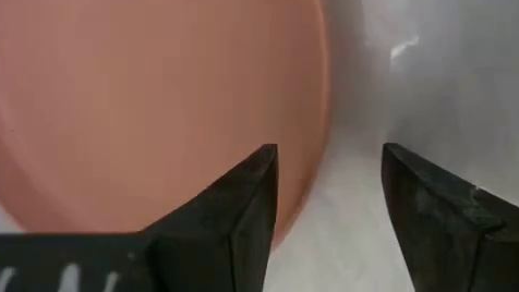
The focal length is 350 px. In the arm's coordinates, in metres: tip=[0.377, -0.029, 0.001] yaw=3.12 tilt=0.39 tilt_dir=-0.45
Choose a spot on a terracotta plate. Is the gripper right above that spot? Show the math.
Terracotta plate: pixel (128, 52)
Spot straight below the gripper: (345, 151)
Gap right in the image ≈ -0.088 m
Gap up in the image ≈ 0.032 m
Image right, in the arm's axes = (cos(yaw), sin(yaw)) = (cos(3.12), sin(3.12)) = (-1.000, 0.022)
Image up, in the arm's axes = (-sin(yaw), cos(yaw)) = (-0.022, -1.000)
Move = gap right × image right + gap up × image up = -0.088 × (-1.000, 0.022) + 0.032 × (-0.022, -1.000) = (0.087, -0.034) m
Goal = tip + move = (0.377, -0.029) + (0.087, -0.034) = (0.464, -0.063) m
Distance to move = √(0.087² + (-0.034)²) = 0.093 m
Lined up (within 0.02 m)? 0.093 ≥ 0.02, so no
